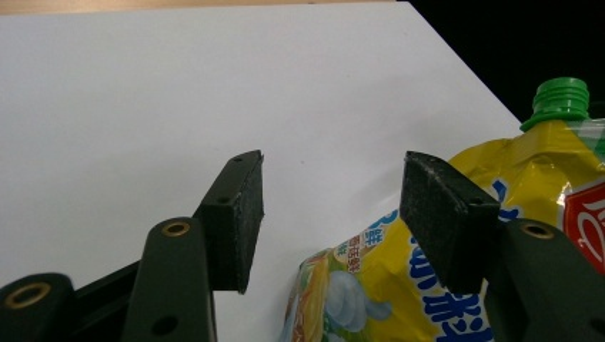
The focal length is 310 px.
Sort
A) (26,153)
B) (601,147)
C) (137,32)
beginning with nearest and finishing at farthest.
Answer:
(601,147) < (26,153) < (137,32)

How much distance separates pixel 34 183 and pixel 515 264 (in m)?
0.24

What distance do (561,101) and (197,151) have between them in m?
0.22

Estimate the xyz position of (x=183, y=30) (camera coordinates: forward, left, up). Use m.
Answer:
(0.299, 0.116, 0.137)

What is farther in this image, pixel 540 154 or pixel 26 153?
pixel 26 153

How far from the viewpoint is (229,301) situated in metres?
0.20

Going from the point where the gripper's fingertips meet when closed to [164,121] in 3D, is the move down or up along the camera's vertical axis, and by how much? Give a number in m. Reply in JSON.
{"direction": "up", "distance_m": 0.041}

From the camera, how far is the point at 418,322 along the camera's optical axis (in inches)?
4.81

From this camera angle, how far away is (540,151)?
0.362ft

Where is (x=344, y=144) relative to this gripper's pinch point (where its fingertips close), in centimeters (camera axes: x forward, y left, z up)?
(20.6, -3.3, 2.9)

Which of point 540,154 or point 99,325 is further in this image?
point 540,154

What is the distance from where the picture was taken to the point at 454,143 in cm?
40.9

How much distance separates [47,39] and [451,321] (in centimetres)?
31.8

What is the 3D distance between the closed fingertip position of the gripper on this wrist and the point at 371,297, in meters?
0.06

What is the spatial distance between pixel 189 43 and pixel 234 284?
0.28 m

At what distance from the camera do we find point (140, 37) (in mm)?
273

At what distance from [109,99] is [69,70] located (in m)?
0.04

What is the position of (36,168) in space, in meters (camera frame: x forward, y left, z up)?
(0.187, 0.162, 0.001)

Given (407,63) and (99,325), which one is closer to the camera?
(99,325)

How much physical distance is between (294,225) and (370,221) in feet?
0.25

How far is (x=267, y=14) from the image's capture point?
37.2 cm

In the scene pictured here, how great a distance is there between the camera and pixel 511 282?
0.210ft

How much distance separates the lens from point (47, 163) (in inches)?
7.54

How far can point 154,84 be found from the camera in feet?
0.84

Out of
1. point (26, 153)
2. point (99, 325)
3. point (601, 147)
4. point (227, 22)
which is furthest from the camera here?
point (227, 22)

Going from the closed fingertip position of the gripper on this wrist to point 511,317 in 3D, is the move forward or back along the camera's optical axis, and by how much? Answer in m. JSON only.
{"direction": "back", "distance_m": 0.049}

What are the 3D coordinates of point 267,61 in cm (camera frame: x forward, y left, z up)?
(32.9, 3.7, 11.6)
